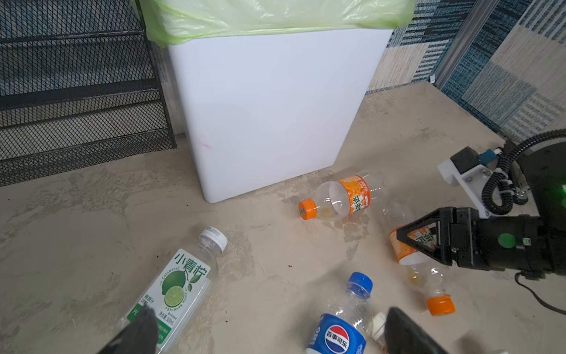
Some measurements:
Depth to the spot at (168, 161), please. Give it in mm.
464
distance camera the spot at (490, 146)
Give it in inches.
24.3
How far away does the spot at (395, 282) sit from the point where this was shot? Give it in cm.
38.6
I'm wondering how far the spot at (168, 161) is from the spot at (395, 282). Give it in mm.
437
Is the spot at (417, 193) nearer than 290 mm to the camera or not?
Nope
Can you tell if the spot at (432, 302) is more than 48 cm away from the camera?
Nope
